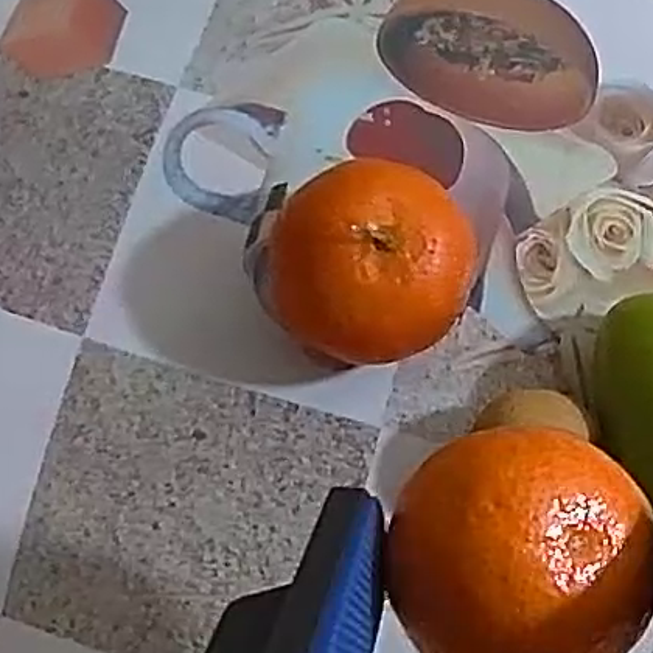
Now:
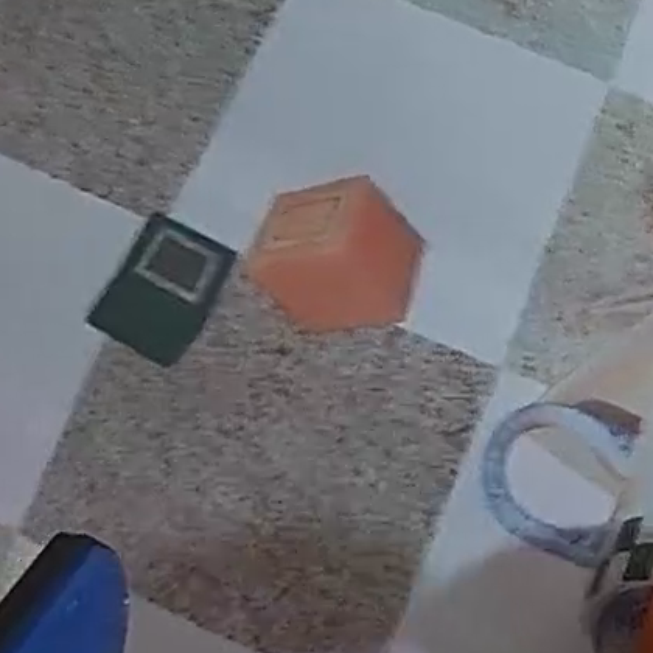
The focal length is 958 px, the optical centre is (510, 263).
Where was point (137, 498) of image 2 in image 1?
out of view
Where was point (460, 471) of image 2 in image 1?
[147, 161]
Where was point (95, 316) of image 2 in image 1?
out of view
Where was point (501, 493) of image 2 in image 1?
[178, 174]
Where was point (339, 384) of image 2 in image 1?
[62, 112]
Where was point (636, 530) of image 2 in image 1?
[282, 193]
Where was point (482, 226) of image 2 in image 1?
out of view
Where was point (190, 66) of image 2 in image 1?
out of view
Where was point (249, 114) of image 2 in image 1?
out of view
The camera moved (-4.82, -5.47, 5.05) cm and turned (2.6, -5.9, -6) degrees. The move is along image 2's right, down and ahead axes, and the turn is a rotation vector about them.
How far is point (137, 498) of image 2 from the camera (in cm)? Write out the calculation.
In image 1: out of view, so can't triangulate
Depth ≈ 14.8 cm
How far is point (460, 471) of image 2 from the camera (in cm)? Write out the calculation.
In image 1: (147, 161)
Lens distortion: too large to triangulate
Depth ≈ 15.6 cm
